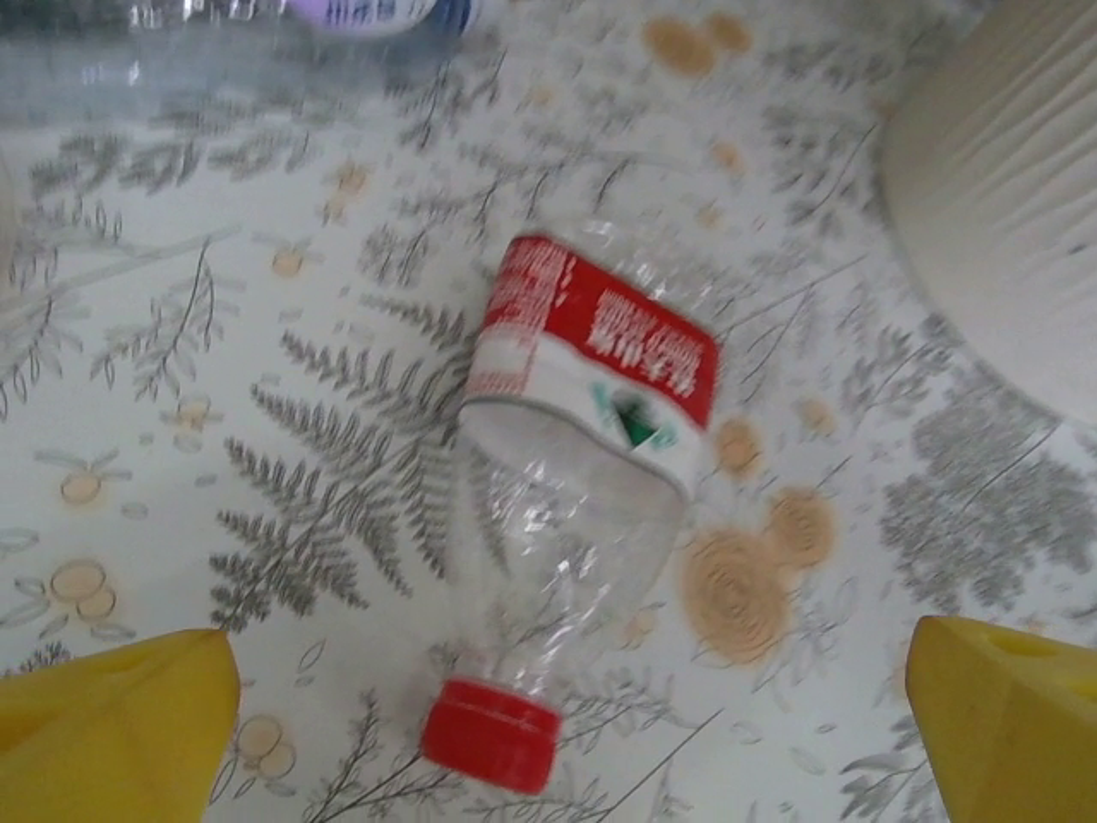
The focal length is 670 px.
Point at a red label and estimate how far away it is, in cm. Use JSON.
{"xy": [554, 292], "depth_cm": 20.4}
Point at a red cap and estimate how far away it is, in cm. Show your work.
Pixel: (485, 732)
Endpoints: (430, 714), (554, 755)
Span in the image = sqrt((554 - 430)^2 + (755 - 714)^2) = 131 px
Physical span: about 3.0 cm
Depth = focal length * physical span / span in the image = 670 * 3.0 / 131 = 15.3 cm
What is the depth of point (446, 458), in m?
0.213
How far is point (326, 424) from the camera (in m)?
0.203
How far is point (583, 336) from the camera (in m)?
0.203
